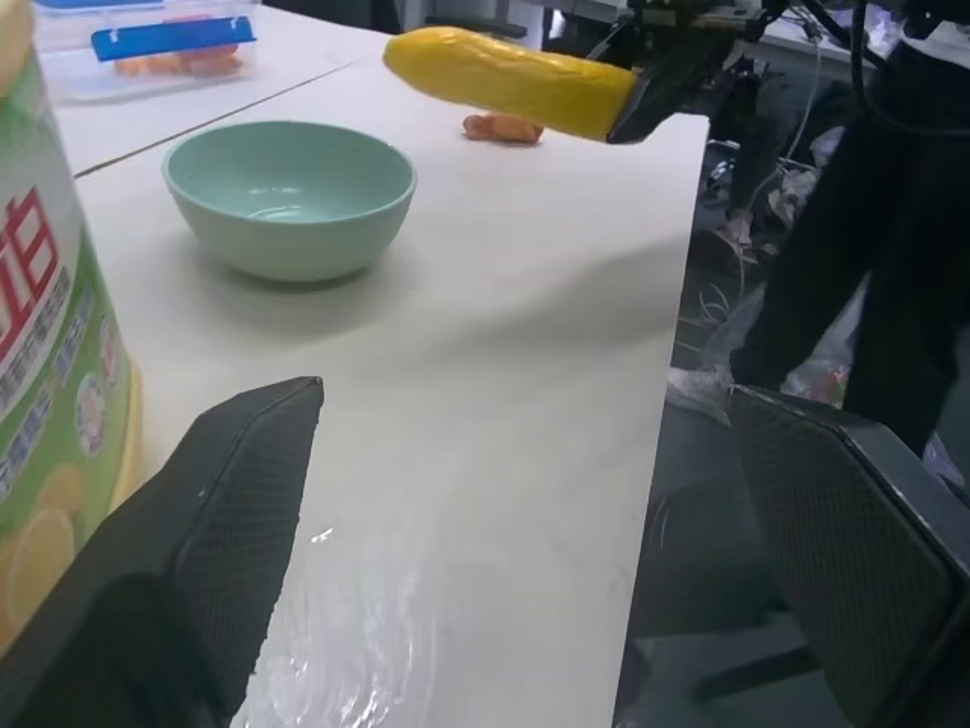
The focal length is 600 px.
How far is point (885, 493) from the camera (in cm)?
6.6
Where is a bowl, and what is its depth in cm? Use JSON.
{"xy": [291, 200], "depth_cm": 36.3}
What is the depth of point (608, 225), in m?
0.429
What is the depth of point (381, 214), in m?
0.289
